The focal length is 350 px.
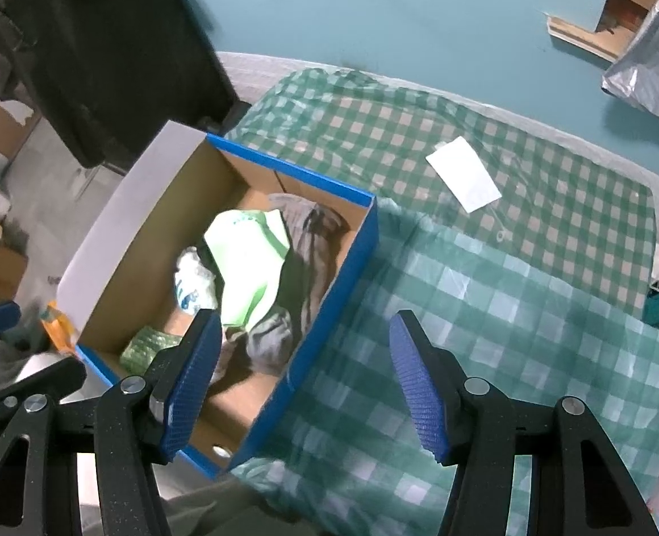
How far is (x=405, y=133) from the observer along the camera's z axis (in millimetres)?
861

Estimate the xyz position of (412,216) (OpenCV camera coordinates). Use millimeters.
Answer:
(103, -63, 426)

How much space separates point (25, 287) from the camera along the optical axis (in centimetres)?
136.5

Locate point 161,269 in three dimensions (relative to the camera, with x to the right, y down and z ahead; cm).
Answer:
(-21.5, 0.5, 41.5)

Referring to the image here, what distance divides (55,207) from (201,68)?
4.091ft

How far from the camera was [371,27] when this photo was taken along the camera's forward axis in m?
0.708

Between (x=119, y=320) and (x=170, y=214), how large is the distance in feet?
0.494

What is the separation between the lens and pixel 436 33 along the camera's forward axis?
64.7 centimetres

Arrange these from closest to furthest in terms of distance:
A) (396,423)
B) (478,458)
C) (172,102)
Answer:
(478,458) < (396,423) < (172,102)

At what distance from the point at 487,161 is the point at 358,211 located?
0.587 metres

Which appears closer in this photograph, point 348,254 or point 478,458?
point 478,458

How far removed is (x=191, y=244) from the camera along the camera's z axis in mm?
449

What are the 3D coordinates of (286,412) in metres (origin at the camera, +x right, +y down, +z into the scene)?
(-0.047, 0.167, 0.378)

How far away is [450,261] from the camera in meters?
0.405

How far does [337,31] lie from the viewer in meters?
0.762

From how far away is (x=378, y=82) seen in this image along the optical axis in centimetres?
87.5

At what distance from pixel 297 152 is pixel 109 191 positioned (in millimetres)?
1127

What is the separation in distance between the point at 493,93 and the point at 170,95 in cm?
96.1

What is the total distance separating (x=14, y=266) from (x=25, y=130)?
4.325 feet

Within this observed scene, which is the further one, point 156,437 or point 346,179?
point 346,179

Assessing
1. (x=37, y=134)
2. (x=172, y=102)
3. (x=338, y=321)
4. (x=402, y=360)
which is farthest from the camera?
(x=37, y=134)

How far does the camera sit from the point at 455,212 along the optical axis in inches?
29.86

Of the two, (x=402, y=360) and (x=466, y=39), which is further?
(x=466, y=39)
